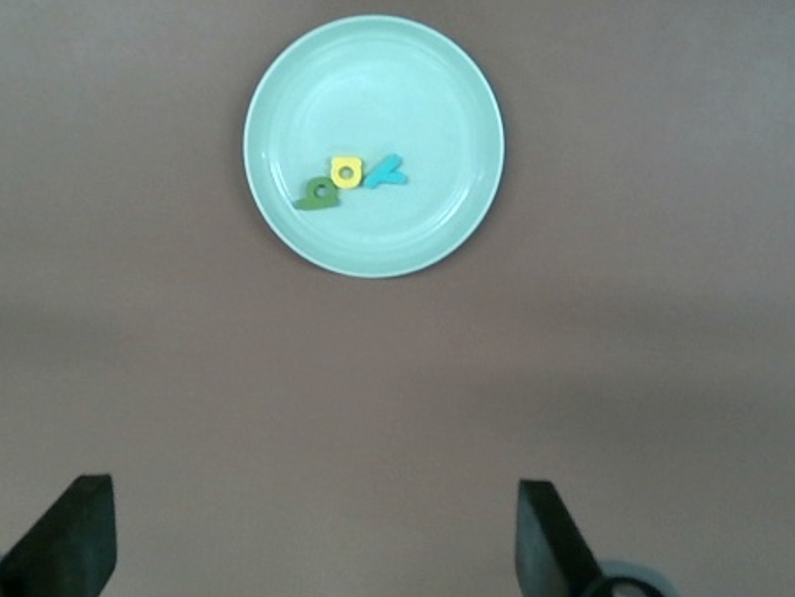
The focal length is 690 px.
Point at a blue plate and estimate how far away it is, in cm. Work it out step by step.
Pixel: (372, 87)
Opposite edges: (374, 16), (374, 277)
Size in the image = 277 - 16 = 261 px
Real size ≈ 19.8 cm
Depth = focal length · real size / size in the image = 690 · 19.8 / 261 = 52.3 cm
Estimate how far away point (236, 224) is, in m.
0.563
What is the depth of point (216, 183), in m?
0.556
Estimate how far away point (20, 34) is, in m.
0.538
